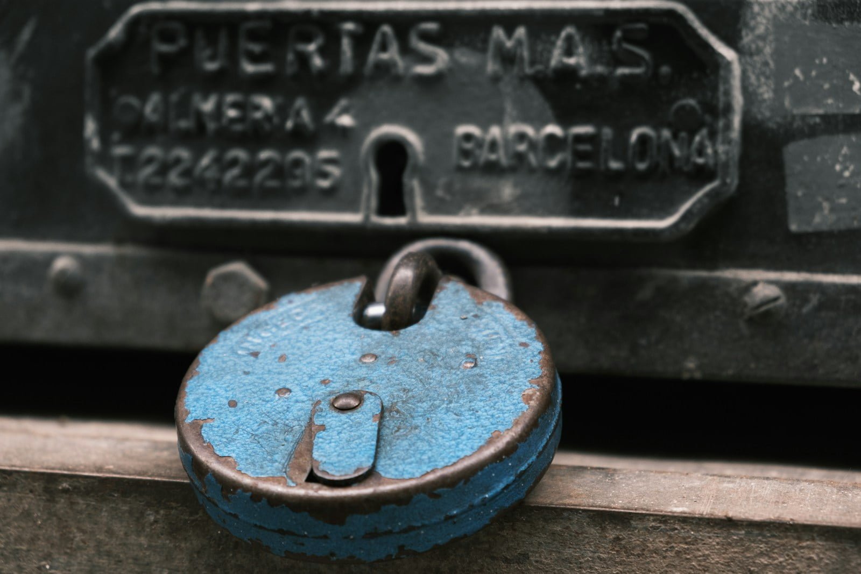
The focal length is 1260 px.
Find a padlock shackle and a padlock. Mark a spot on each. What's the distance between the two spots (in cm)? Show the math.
Padlock shackle: at (460, 255), depth ≈ 31.4 cm
Padlock: at (369, 418), depth ≈ 23.9 cm
Difference in the image plane ≈ 3.8 cm
Depth difference = 31.4 − 23.9 = 7.5 cm
Distance = √(difference in the image plane² + depth difference²) = √(3.8² + 7.5²) = 8.4 cm
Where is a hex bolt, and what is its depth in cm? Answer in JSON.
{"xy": [232, 291], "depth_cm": 33.2}
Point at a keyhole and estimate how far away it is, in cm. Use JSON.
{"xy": [391, 178], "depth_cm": 33.0}
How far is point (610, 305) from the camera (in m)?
0.32
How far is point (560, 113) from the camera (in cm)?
31.3
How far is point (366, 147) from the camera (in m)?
0.32
